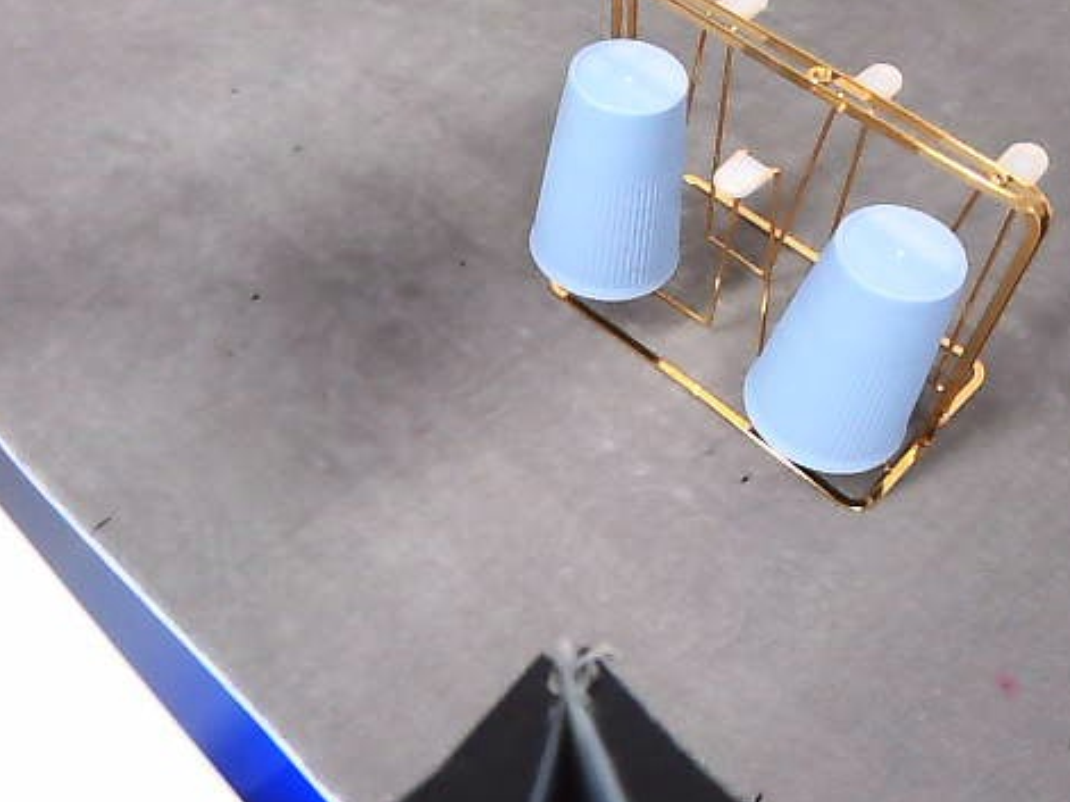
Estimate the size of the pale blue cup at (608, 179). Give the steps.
Actual size ≈ 12.2 cm
Opposite edges: (601, 298), (617, 39)
Size in the image = √((617 - 601)² + (298 - 39)²) = 259 px
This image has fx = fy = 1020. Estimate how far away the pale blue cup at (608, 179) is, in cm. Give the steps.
Distance = focal length × actual size / size in the image = 1020 × 12.2 / 259 = 48.0 cm
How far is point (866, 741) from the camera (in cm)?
46.7
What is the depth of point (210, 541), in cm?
50.6
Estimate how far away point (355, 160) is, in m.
0.642
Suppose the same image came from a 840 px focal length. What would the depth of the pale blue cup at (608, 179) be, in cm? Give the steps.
Distance = focal length × actual size / size in the image = 840 × 12.2 / 259 = 39.6 cm
